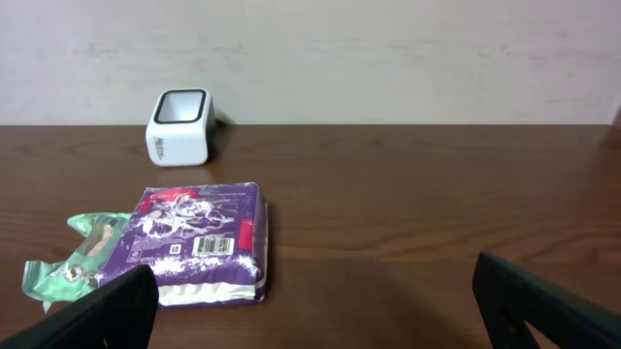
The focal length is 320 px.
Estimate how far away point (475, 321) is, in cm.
25.4
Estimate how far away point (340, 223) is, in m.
0.362
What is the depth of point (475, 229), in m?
0.347
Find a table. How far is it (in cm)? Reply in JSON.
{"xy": [437, 195], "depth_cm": 40.5}
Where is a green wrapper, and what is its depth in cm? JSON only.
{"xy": [82, 253], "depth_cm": 26.8}
